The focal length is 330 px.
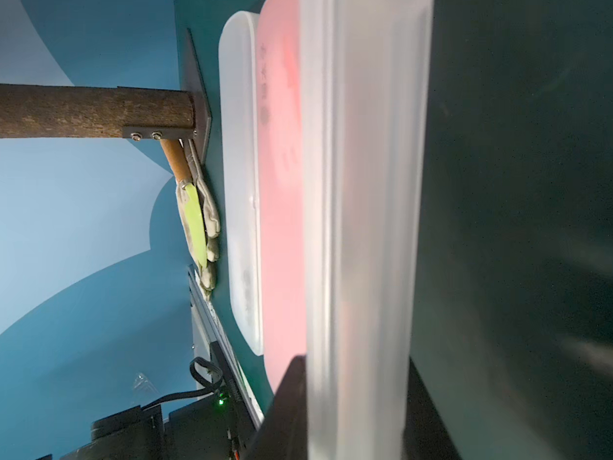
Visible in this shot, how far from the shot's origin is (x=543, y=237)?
0.08 m

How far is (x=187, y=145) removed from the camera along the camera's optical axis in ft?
1.44

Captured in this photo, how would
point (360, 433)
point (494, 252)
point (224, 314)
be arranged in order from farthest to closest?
1. point (224, 314)
2. point (494, 252)
3. point (360, 433)

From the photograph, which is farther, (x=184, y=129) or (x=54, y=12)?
(x=54, y=12)

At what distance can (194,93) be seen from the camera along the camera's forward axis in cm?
40.8

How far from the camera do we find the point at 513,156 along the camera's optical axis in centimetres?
7.9

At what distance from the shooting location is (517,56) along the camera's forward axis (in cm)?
7.4

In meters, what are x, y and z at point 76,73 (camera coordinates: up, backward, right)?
(0.219, -0.503, -0.340)

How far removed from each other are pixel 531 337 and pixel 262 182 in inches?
5.84

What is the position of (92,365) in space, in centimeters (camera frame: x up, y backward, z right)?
(-22.3, -67.3, -38.3)

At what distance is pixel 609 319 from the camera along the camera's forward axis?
0.07 m

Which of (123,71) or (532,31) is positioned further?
(123,71)

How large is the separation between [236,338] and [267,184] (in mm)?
231

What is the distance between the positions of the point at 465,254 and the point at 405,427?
5.0cm

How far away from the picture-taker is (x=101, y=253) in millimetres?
602

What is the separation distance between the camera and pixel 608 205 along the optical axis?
0.06 meters

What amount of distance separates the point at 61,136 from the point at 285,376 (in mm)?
406

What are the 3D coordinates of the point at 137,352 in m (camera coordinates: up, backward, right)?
(-0.212, -0.695, -0.318)

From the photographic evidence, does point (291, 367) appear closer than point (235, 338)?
Yes

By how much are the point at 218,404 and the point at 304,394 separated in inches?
13.49

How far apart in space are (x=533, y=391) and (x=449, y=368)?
0.090ft

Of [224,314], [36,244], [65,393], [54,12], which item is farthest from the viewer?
[65,393]

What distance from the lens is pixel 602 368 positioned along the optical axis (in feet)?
0.23
